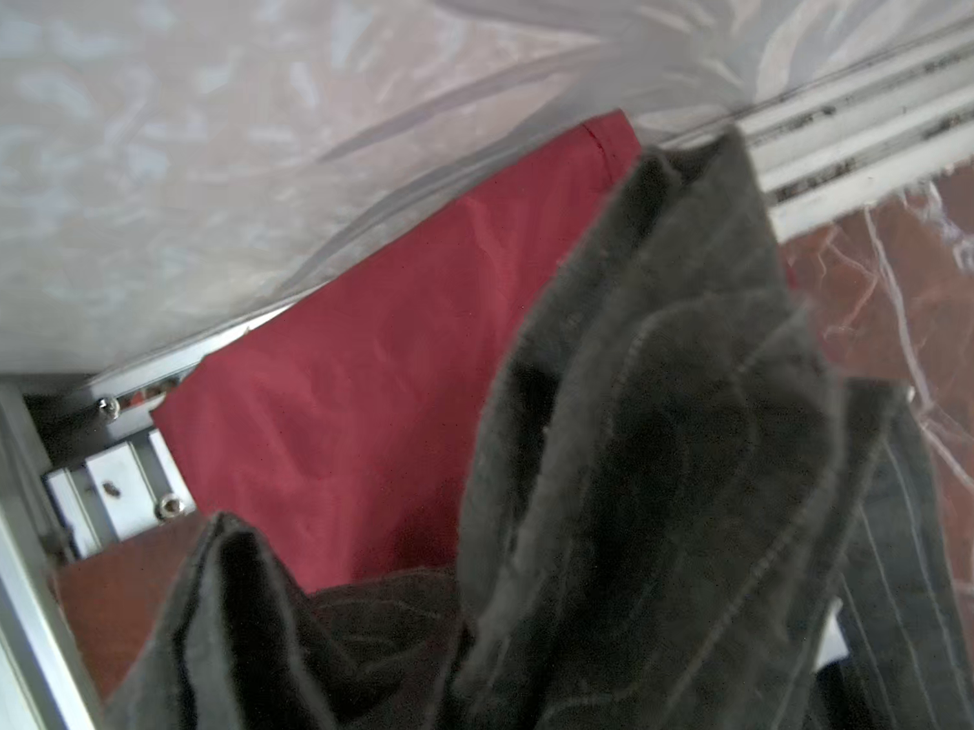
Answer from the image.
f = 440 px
Operator: Would a move to the left bring the gripper in line with the maroon shirt at [387, 369]? Write 1 for yes and 0 for no.
Robot: 1
Operator: How far to go forward till I'm level with the maroon shirt at [387, 369] in millimeters?
Robot: ~101 millimeters
